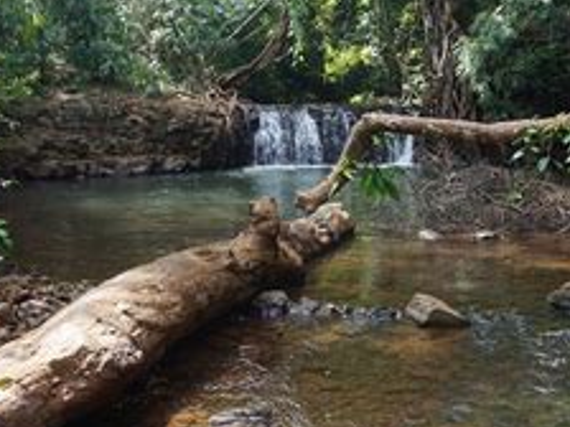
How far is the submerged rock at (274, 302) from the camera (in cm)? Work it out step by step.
Edges: (251, 303), (291, 303)
Actual size ~ 28.2 cm
Apparent size = 291 - 251 = 40 px
Focal length ~ 780 px
Depth = focal length * actual size / apparent size = 780 * 28.2 / 40 = 549.9 cm
